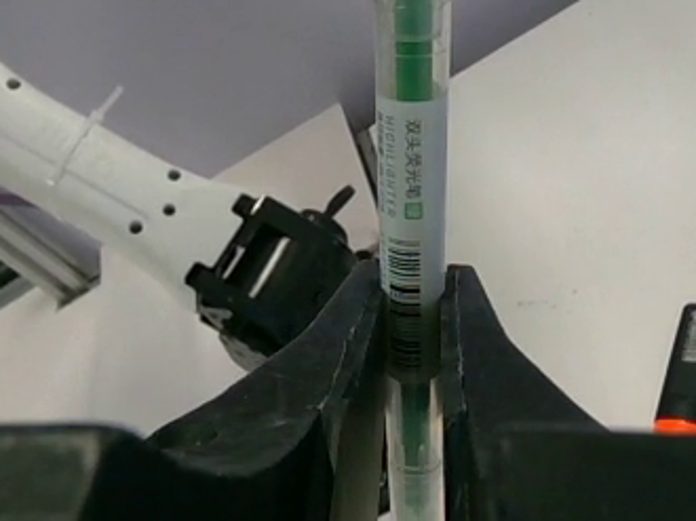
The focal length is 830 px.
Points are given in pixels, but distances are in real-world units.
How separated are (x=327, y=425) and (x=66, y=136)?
41.8cm

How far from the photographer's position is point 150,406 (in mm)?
658

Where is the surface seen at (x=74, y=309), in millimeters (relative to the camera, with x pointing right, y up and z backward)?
(-246, -42, -795)

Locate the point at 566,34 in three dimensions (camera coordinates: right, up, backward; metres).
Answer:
(0.181, 0.187, -0.660)

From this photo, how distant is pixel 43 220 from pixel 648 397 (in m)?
0.570

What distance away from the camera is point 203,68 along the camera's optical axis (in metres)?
0.718

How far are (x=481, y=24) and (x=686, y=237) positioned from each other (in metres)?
0.327

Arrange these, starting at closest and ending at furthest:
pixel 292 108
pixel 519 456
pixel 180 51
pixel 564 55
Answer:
pixel 519 456 → pixel 564 55 → pixel 180 51 → pixel 292 108

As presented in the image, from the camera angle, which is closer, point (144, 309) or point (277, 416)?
point (277, 416)

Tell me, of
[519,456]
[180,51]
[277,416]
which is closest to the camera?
[519,456]

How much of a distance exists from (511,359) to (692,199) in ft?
1.482

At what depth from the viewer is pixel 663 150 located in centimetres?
53.5

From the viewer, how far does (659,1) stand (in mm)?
622

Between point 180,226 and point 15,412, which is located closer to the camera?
point 180,226

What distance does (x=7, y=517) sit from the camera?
3.4cm

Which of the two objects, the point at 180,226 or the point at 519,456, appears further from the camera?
the point at 180,226

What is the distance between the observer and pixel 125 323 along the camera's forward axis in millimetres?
738

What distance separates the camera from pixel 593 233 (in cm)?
52.8

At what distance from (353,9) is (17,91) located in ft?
1.066

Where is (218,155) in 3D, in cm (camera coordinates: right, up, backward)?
(-11.8, 9.9, -77.9)

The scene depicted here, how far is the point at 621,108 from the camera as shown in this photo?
0.578 meters

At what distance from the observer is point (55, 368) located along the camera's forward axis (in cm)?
75.3

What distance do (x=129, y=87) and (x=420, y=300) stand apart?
648 mm
